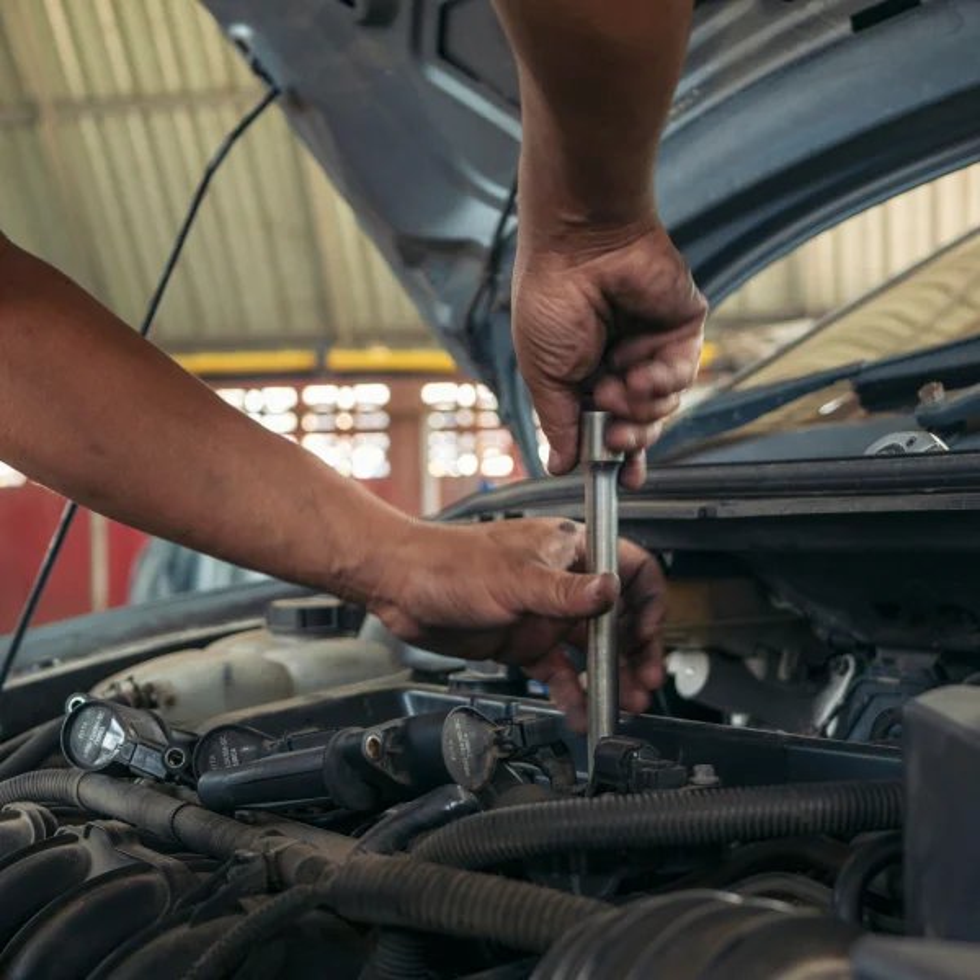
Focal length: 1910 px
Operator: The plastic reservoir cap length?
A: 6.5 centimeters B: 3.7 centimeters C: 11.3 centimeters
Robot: A
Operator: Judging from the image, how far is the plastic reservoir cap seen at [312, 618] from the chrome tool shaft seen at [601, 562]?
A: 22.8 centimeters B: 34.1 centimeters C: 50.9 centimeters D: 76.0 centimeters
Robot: B
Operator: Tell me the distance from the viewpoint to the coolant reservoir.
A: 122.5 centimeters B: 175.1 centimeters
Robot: A
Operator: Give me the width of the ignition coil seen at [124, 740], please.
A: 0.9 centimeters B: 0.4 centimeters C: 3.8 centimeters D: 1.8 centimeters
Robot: C
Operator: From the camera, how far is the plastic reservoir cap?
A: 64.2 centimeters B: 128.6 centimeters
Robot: B
